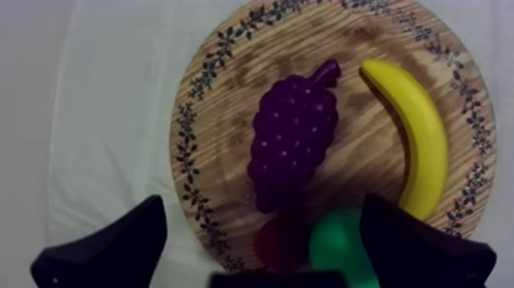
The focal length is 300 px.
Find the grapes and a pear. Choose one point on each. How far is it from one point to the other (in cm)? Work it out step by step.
Grapes: pixel (294, 142), depth ≈ 22.8 cm
Pear: pixel (337, 240), depth ≈ 21.2 cm
Gap across the image ≈ 8.2 cm
Depth gap = 22.8 - 21.2 = 1.6 cm
Straight-line distance = √(gap across the image² + depth gap²) = √(8.2² + 1.6²) = 8.4 cm
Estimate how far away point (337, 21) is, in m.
0.26
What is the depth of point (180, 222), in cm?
31.9
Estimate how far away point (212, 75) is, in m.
0.29
